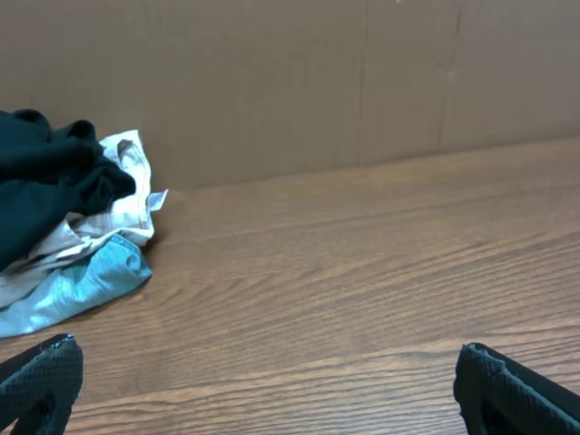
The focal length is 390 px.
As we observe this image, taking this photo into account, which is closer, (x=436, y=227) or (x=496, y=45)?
(x=436, y=227)

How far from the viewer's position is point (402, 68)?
583 mm

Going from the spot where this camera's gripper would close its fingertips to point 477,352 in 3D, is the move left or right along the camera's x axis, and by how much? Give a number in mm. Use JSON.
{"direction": "right", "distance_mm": 48}

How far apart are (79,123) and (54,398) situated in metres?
0.386

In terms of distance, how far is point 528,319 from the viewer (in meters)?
0.336

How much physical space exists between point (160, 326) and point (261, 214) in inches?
8.52

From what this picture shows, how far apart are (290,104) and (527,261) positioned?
14.13 inches

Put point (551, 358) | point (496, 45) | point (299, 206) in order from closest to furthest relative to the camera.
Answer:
point (551, 358), point (299, 206), point (496, 45)

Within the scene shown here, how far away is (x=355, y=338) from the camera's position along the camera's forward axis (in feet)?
1.072

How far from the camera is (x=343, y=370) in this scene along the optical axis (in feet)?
0.982

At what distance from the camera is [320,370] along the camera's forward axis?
300mm

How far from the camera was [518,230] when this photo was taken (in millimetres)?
455

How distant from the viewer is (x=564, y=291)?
36.3 cm

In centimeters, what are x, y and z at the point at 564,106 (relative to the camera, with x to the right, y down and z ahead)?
(46.4, -18.7, 67.9)

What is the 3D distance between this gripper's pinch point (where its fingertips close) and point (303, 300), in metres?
0.279

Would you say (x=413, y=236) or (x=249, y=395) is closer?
(x=249, y=395)

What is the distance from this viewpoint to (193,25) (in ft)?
1.614

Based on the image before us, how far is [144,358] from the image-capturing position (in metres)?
0.317

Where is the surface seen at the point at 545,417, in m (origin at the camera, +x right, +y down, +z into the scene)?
(0.044, 0.034, 0.068)

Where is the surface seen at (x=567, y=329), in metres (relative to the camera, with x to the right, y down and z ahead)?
(0.224, 0.090, 0.325)

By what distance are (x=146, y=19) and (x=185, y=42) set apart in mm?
52

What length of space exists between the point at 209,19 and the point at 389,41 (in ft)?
0.822

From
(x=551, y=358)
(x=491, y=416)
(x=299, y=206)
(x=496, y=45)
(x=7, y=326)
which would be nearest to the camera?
(x=491, y=416)

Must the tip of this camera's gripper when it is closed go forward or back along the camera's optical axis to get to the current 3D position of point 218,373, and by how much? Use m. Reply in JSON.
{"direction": "forward", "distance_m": 0.206}

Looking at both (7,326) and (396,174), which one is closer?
(7,326)

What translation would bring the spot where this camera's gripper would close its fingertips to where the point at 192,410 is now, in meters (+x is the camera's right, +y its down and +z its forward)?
(-0.064, 0.103, 0.180)

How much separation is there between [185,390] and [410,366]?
0.170 meters
